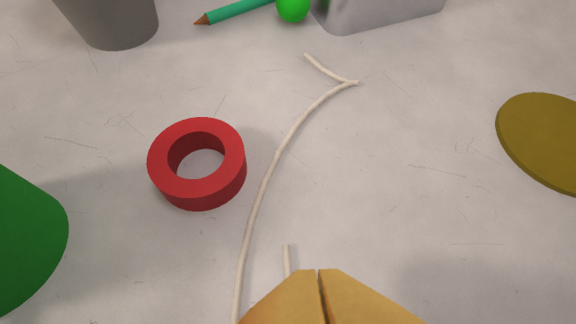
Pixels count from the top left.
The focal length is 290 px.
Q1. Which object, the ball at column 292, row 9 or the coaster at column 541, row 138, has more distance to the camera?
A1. the ball

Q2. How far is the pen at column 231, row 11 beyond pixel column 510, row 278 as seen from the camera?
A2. 0.098 m

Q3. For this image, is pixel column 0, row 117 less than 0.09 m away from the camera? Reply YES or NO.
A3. NO

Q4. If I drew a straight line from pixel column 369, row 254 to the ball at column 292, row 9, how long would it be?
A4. 0.198 m

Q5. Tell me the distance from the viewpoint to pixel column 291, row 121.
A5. 0.204 m

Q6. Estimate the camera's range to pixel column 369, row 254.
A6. 0.160 m

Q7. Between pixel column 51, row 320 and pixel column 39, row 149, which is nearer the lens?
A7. pixel column 51, row 320

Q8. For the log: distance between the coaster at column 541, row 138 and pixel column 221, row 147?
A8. 0.216 m

